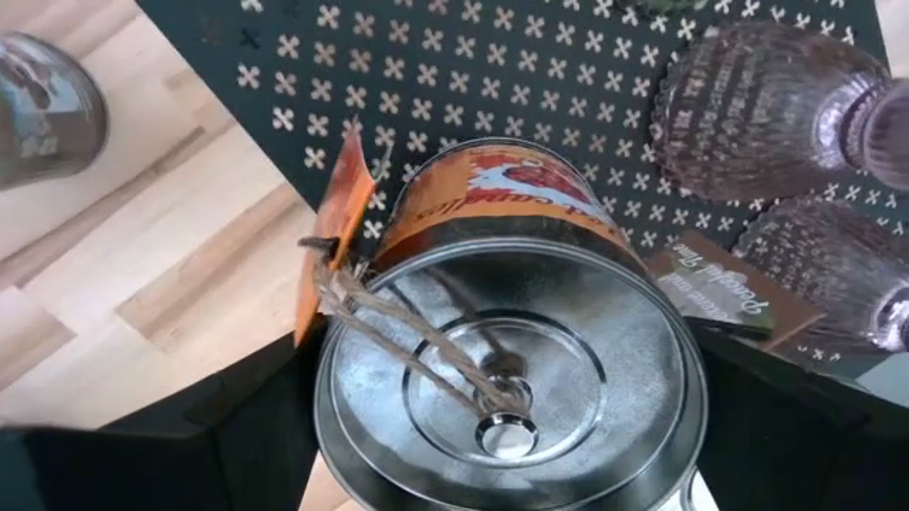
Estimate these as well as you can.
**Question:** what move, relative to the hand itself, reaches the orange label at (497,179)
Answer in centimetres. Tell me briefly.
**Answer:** 0.1 centimetres left, 3.6 centimetres up and 1.0 centimetres forward.

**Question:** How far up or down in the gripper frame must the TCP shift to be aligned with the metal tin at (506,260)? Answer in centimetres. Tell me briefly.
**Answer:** The metal tin at (506,260) is 2.8 centimetres up.

